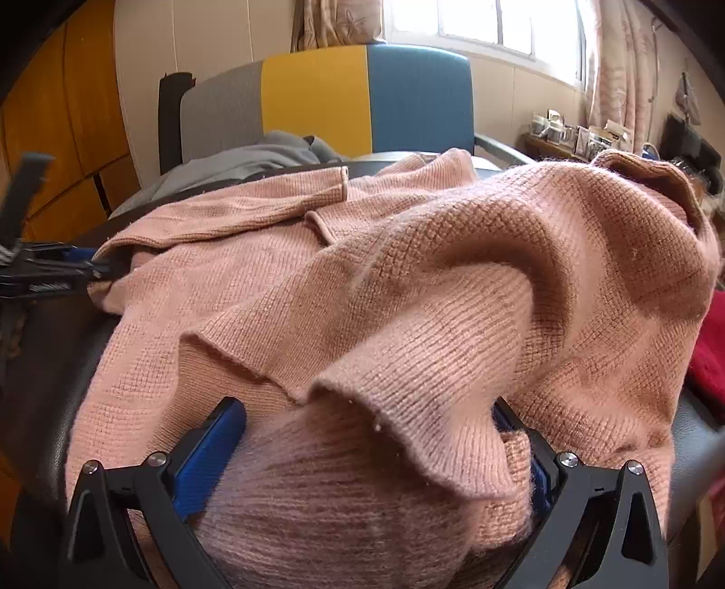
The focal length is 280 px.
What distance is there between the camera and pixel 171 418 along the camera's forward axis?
0.339ft

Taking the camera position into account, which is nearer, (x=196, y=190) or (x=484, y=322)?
(x=484, y=322)

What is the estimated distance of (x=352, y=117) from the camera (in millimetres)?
794

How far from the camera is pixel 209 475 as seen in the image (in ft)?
0.225

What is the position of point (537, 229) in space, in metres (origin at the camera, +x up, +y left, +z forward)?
(0.026, -0.053, 0.069)

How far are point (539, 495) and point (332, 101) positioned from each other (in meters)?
1.081

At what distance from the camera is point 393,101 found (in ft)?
2.503

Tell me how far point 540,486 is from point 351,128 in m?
1.047

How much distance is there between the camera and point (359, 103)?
0.766 meters

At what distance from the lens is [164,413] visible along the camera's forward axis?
10.4cm

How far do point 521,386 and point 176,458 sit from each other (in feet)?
0.391

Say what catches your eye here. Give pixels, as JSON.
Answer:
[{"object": "window", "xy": [489, 23]}, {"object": "red cloth", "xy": [712, 353]}]

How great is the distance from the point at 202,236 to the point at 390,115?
2.998ft

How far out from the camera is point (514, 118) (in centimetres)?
95.3

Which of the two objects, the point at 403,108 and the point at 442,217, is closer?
the point at 442,217

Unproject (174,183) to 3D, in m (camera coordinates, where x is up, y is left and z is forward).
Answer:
(0.442, 0.617, 0.687)

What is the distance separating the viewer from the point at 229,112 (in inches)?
30.09

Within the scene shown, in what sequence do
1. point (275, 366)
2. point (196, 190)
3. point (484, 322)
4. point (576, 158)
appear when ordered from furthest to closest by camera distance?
point (576, 158)
point (196, 190)
point (275, 366)
point (484, 322)
